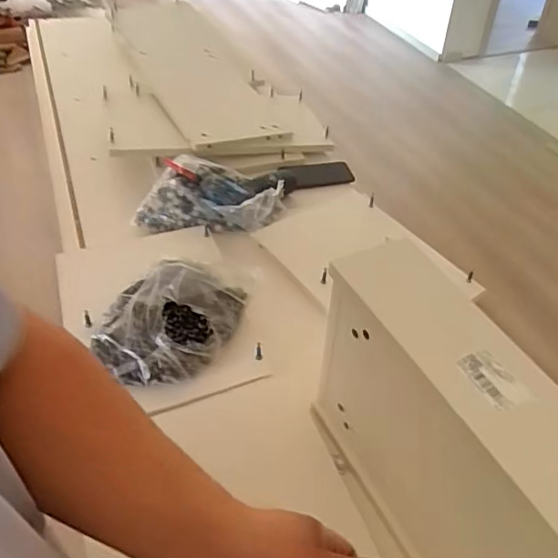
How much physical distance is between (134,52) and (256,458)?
1317 mm

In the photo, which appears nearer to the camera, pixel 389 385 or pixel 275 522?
pixel 275 522

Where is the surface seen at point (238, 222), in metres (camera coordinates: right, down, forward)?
(-0.076, -0.113, 1.045)

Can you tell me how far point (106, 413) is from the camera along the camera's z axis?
17.00 inches

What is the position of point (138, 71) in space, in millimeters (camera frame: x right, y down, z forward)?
(-415, -621, 1593)

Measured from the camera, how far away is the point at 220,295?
860 mm

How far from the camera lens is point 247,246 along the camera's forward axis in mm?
1026

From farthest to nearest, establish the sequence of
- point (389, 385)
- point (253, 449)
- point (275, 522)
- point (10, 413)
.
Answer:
1. point (253, 449)
2. point (389, 385)
3. point (275, 522)
4. point (10, 413)

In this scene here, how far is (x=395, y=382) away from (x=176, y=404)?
1.027 feet

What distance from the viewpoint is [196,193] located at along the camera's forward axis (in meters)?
1.08

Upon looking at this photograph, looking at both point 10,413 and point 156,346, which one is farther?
point 156,346

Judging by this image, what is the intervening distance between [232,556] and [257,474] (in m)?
0.30

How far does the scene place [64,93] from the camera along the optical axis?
5.425ft

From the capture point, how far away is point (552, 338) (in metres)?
2.25

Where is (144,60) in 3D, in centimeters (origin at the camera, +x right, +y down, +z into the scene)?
(-39.6, -65.3, 159.0)

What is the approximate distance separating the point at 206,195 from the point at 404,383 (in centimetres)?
59.7

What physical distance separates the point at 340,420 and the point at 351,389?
0.05 metres

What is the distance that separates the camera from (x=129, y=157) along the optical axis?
4.079 ft

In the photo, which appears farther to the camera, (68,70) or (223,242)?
(68,70)

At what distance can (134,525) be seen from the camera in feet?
1.41

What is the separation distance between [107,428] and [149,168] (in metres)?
0.92

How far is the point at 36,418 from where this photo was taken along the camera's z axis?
0.41m

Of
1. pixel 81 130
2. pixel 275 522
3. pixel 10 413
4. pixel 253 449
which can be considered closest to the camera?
pixel 10 413
